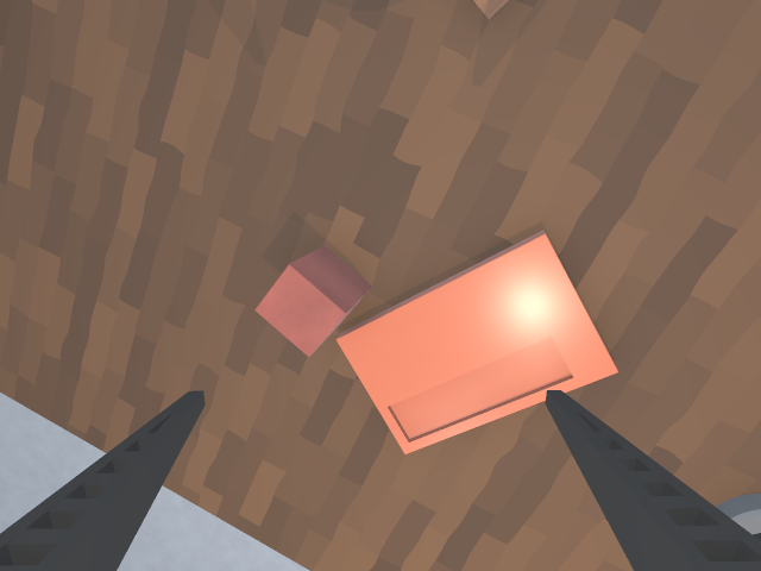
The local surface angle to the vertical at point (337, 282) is 0°.
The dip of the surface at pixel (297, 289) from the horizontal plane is 0°.
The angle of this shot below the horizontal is 70°.
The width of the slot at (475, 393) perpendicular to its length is 3.7 centimeters.
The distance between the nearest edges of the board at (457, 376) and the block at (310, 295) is 0.7 centimeters.
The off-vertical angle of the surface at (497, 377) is 90°.
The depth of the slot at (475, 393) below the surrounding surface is 0.6 centimeters.
